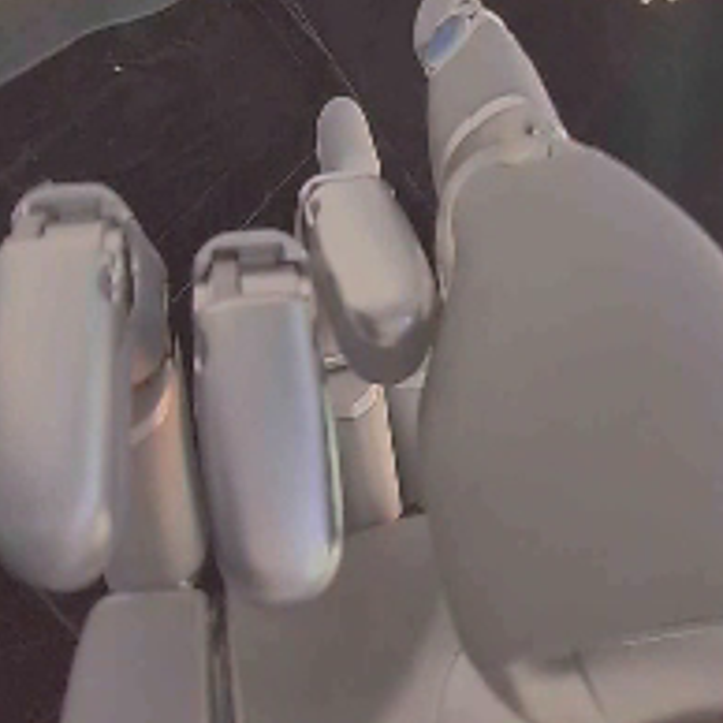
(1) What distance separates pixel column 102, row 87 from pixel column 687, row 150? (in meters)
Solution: about 1.086 m
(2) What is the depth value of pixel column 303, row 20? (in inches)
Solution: about 34.9 in
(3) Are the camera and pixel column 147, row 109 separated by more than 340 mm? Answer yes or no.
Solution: yes
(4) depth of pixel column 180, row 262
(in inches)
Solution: about 30.3 in
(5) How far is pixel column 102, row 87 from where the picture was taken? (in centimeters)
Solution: about 70.0 cm
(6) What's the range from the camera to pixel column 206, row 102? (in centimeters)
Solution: about 79.6 cm
